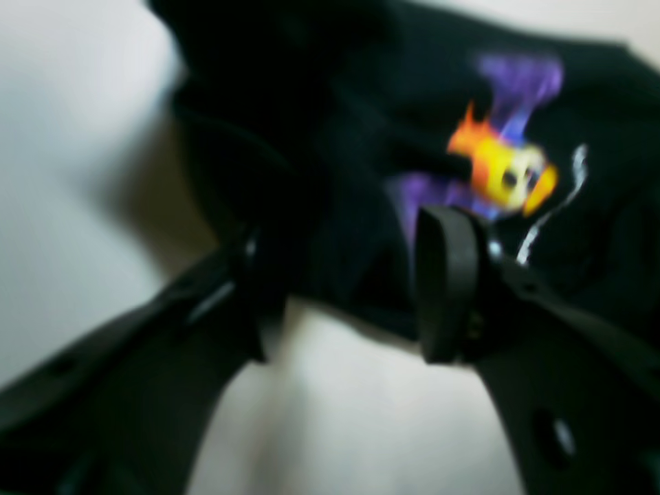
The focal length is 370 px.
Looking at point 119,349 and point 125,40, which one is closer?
point 119,349

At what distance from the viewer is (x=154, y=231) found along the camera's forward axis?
0.582 feet

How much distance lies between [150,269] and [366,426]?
0.137 meters

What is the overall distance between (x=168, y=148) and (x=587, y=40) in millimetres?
347

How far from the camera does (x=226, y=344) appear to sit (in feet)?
0.297

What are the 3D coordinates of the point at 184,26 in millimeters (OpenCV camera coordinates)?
(-65, -100, 174)

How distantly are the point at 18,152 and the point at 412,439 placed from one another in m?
0.239

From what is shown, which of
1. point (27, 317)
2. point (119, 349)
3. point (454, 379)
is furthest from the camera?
point (454, 379)

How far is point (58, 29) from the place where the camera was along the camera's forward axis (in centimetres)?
17.2

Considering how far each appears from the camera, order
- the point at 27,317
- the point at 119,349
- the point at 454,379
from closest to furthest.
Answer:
1. the point at 119,349
2. the point at 27,317
3. the point at 454,379

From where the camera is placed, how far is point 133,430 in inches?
2.51

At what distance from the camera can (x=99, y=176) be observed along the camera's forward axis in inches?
6.79

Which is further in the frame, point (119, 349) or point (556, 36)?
point (556, 36)

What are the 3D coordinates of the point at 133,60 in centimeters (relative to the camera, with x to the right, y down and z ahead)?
(-9.1, -8.7, 18.1)

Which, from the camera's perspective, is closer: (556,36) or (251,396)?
(251,396)

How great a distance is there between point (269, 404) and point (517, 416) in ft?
0.454

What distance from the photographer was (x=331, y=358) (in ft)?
0.655

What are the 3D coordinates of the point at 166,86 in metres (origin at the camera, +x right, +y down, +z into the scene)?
(-0.076, -0.076, 0.183)

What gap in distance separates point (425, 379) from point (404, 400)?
18 millimetres

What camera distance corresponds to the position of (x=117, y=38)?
180mm

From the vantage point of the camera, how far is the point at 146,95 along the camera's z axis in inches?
7.12

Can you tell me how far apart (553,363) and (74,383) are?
3.10 inches

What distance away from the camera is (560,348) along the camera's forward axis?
0.064m
